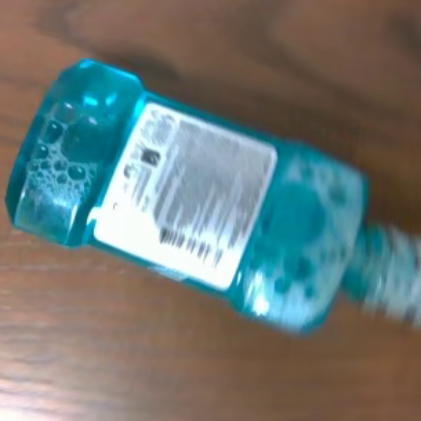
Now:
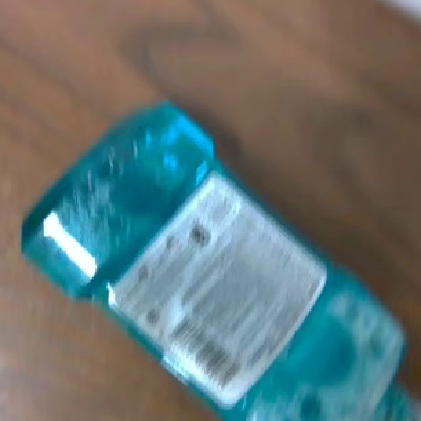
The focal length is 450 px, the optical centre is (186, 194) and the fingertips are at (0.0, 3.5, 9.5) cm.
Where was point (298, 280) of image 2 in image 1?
[250, 163]
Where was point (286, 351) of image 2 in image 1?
[258, 225]
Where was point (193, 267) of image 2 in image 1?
[153, 184]
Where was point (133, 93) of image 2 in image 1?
[65, 61]
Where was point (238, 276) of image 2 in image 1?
[195, 178]
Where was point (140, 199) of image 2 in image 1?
[88, 145]
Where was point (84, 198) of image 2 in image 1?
[42, 161]
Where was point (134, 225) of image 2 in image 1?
[91, 168]
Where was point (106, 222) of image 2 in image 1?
[68, 175]
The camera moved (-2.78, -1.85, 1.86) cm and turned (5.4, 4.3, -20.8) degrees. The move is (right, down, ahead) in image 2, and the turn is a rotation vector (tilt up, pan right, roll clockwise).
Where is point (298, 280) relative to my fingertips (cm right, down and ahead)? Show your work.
Match in image 1: (250, 163)
Lens distortion: small
Corrected for the turn = (250, 163) rotated by (-5.4, -4.3, 20.8) degrees = (216, 223)
Parallax in x = 216 - 298 = -82 px
Pixels from centre = 216 - 186 = 30 px
Depth = (focal length × move right - pixels from centre × move ahead) / parallax = (450 × (-2.78) - 30 × 1.86) / (-82) = (-1251 - 55.8) / (-82) = -1306.8 / (-82) = 15.9 cm
Right of the camera = (x - centre x) × depth / focal length = (298 - 186) × 15.9 / 450 = 4.0 cm
Down from the camera = (y - centre y) × depth / focal length = (280 - 194) × 15.9 / 450 = 3.0 cm
Offset = (right, down, depth) - fingertips = (4.0, 3.0, 15.9) - (0.0, 3.5, 9.5) = (4.0, -0.5, 6.4) cm
Would closing now pinch that exact spot? no
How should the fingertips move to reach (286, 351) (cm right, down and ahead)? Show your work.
Match in image 1: (258, 225)
Lens distortion: small
Corrected for the turn = (258, 225) rotated by (-5.4, -4.3, 20.8) degrees = (202, 284)
Parallax in x = 202 - 286 = -84 px
Pixels from centre = 202 - 186 = 16 px
Depth = (focal length × move right - pixels from centre × move ahead) / parallax = (450 × (-2.78) - 16 × 1.86) / (-84) = (-1251 - 29.76) / (-84) = -1280.76 / (-84) = 15.2 cm
Right of the camera = (x - centre x) × depth / focal length = (286 - 186) × 15.2 / 450 = 3.4 cm
Down from the camera = (y - centre y) × depth / focal length = (351 - 194) × 15.2 / 450 = 5.3 cm
Offset = (right, down, depth) - fingertips = (3.4, 5.3, 15.2) - (0.0, 3.5, 9.5) = (3.4, 1.8, 5.7) cm
Would closing now pinch that exact spot? no
